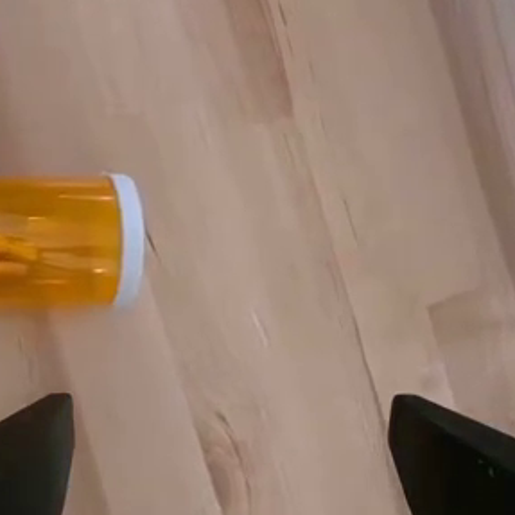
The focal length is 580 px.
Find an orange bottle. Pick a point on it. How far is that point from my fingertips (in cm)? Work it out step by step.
Where the fingertips would meet: at (239, 414), depth ~ 10.9 cm
Orange bottle: at (26, 244), depth ~ 17.7 cm
Ahead = object depth - fingertip depth = 17.7 - 10.9 = 6.8 cm
Right of the fingertips ~ -5.9 cm
Down from the fingertips ~ -4.0 cm
Straight-line distance = sqrt(ahead**2 + right**2 + down**2) = sqrt(6.8**2 + (-5.9)**2 + (-4.0)**2) = 9.9 cm
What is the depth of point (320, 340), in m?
0.255
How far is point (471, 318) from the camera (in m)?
0.298
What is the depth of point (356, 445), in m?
0.258
